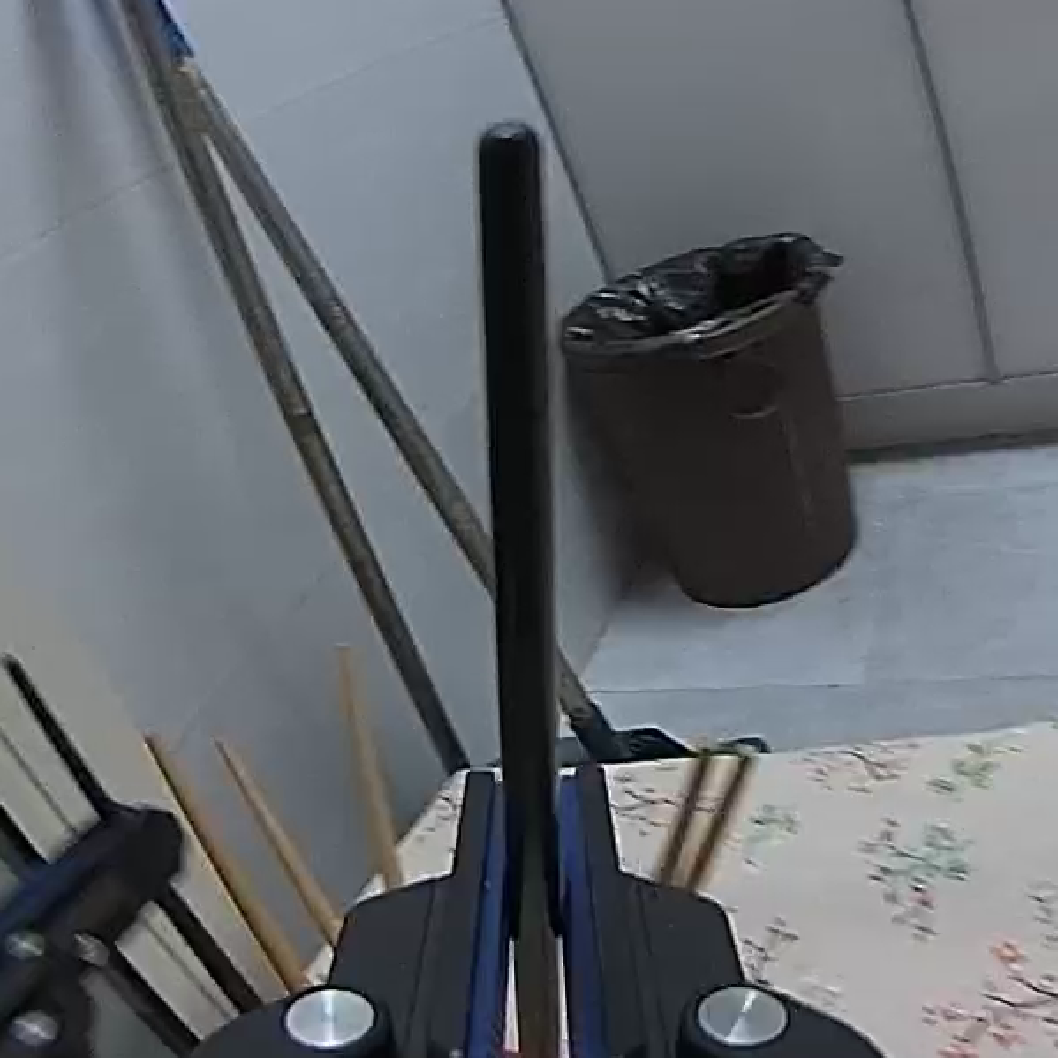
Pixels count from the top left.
For a 36 cm opening, is the dark waste bin located at (x=696, y=364) narrow enough? Answer yes or no.
yes
The dark waste bin located at (x=696, y=364) — real length?
36.3 cm
